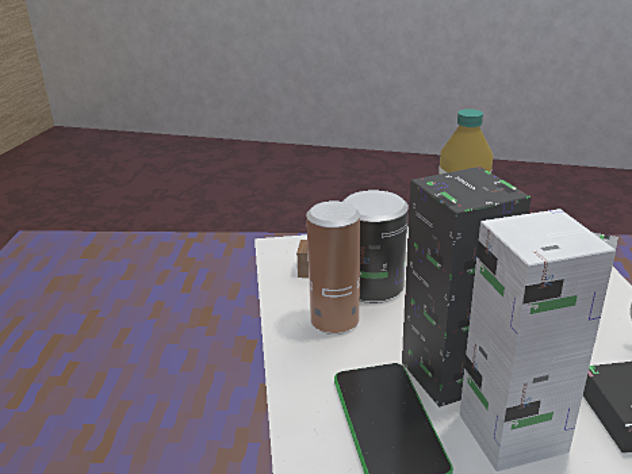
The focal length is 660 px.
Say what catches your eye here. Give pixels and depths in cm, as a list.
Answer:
- box (532, 333): 46.1 cm

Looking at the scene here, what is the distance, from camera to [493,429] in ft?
1.698

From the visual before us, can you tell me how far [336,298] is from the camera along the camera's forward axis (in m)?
0.669

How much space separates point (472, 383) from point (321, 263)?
0.633 ft

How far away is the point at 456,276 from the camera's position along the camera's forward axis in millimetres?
528

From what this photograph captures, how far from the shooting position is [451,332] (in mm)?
554

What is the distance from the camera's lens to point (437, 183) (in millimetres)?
547

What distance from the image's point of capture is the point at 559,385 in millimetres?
495

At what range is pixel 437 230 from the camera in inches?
20.87

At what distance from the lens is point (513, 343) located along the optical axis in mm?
465

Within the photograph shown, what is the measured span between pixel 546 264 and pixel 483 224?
6.5 cm

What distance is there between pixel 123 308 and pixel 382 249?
0.299 metres

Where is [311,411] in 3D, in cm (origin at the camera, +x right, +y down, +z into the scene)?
(-0.4, 15.8, 59.4)

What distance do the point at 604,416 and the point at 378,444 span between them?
20.1 centimetres

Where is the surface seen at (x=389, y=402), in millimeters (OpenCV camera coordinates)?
(66, 150, 588)
